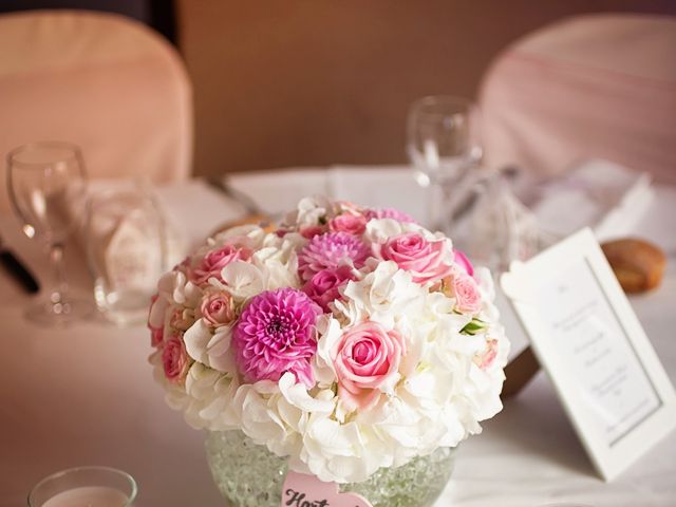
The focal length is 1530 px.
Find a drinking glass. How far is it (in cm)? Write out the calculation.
Pixel: (50, 216)
Edges: (41, 144), (60, 323)
Span in the image = sqrt((60 - 41)^2 + (323 - 144)^2) = 180 px
True span ≈ 16.7 cm
Depth = focal length * true span / span in the image = 1530 * 16.7 / 180 = 141.9 cm
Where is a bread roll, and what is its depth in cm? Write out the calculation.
Pixel: (635, 263)
Edges: (603, 243), (659, 281)
Span in the image = sqrt((659 - 603)^2 + (281 - 243)^2) = 68 px
True span ≈ 6.5 cm
Depth = focal length * true span / span in the image = 1530 * 6.5 / 68 = 146.2 cm
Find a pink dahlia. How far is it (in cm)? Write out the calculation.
Pixel: (277, 336)
Edges: (262, 379), (293, 288)
Span in the image = sqrt((293 - 262)^2 + (379 - 288)^2) = 96 px
True span ≈ 6.4 cm
Depth = focal length * true span / span in the image = 1530 * 6.4 / 96 = 102.0 cm
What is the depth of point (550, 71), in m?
2.164
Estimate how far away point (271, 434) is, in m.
1.027
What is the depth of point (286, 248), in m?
1.094
